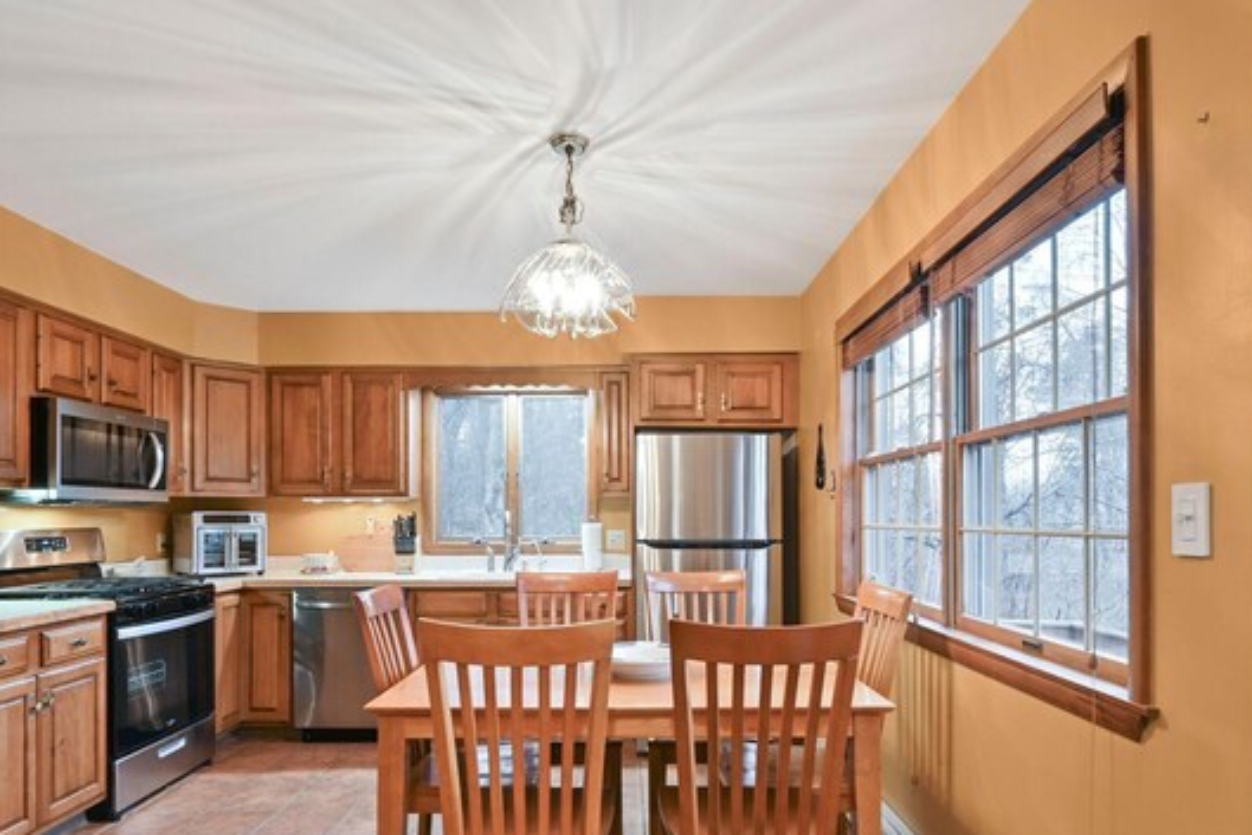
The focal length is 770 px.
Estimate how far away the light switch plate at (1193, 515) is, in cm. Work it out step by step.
Edges: (1191, 482), (1191, 559)
Physical span ≈ 12.9 cm
Span in the image = 559 − 482 = 77 px
Depth = focal length × physical span / span in the image = 770 × 12.9 / 77 = 129.0 cm
